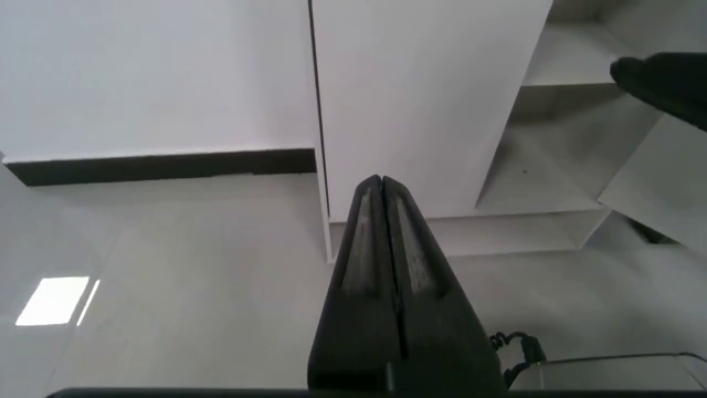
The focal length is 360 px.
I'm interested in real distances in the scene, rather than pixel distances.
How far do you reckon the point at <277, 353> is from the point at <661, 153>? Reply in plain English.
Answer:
They're about 23.5 in apart.
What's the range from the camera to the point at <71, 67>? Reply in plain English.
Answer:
It's roughly 22.1 in from the lens.
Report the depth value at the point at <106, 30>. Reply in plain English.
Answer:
20.9 in.
